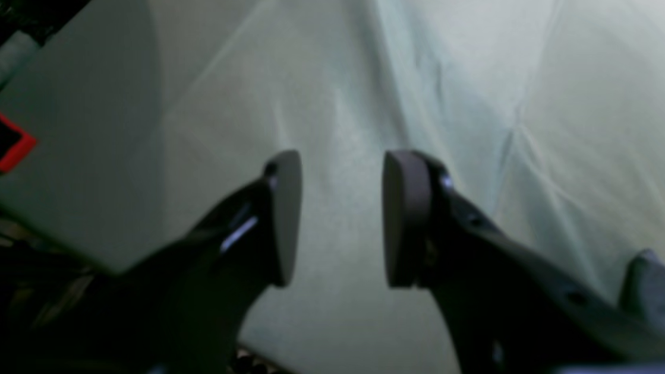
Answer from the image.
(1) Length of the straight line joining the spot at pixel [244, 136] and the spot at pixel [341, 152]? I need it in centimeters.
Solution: 7.3 centimeters
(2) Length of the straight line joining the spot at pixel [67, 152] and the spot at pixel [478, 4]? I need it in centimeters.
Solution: 37.0 centimeters
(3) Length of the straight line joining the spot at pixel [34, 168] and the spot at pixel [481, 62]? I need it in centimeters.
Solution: 35.6 centimeters
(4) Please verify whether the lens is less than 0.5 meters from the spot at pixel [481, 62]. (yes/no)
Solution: Yes
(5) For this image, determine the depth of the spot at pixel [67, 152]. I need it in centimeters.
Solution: 22.6 centimeters
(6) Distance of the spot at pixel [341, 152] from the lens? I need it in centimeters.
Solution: 24.7 centimeters
